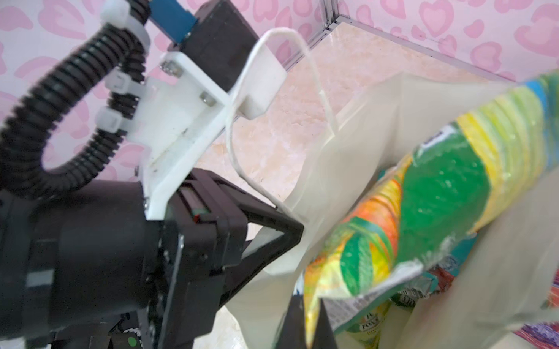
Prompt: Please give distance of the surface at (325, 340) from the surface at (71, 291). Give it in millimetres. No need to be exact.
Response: 96

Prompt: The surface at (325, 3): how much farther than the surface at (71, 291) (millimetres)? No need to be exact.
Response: 563

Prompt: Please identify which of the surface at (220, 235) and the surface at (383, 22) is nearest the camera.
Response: surface at (220, 235)

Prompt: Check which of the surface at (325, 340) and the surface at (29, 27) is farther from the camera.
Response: surface at (29, 27)

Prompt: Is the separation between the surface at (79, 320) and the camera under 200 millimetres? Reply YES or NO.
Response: YES

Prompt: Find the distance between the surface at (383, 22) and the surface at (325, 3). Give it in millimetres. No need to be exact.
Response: 172

